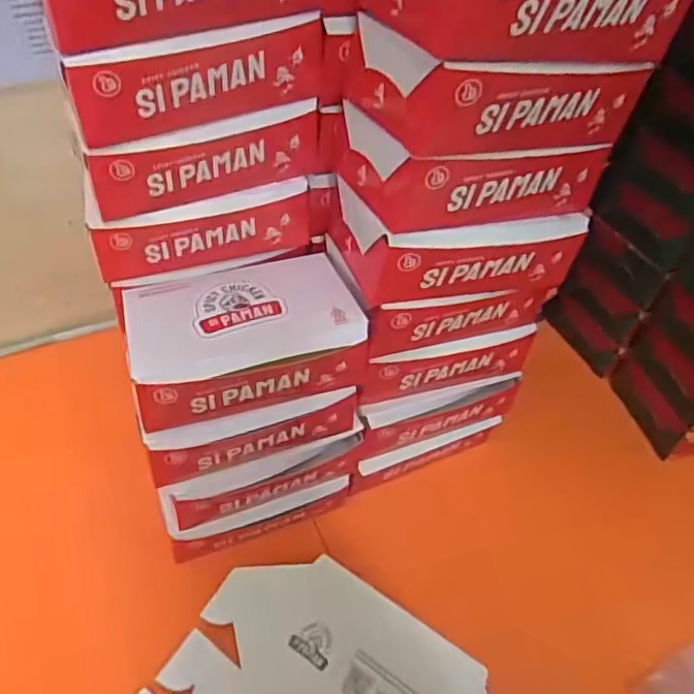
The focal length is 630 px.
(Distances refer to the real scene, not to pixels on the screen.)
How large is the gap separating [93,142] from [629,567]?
0.758 m

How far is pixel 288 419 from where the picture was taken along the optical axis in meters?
0.521

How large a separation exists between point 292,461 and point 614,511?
0.470m

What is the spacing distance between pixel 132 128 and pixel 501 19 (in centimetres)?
24.4

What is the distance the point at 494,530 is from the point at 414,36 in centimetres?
75.5

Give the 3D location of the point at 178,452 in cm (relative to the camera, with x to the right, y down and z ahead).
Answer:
(-13.4, 8.3, 49.7)

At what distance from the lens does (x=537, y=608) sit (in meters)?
0.897

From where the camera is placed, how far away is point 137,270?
49.8 cm

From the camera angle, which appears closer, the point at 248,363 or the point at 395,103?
the point at 395,103

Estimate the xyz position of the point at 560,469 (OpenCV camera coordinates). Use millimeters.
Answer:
(282, 160, 887)

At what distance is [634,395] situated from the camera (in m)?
0.781

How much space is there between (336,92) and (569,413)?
0.576 m

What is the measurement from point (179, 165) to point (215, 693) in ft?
1.428

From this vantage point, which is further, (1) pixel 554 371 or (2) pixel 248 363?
(1) pixel 554 371

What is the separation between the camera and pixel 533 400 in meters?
0.915

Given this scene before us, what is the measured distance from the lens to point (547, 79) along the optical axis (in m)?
0.389

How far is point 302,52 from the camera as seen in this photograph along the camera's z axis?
1.386 ft

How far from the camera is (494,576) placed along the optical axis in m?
0.943

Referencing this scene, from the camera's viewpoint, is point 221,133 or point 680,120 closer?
point 221,133

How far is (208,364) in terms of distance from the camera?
453mm

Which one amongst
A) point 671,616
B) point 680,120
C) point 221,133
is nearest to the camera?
point 221,133

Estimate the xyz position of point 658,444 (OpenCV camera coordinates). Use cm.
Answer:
(34.7, 10.7, 75.2)

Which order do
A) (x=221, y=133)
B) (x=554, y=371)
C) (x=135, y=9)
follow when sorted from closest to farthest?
(x=135, y=9) → (x=221, y=133) → (x=554, y=371)
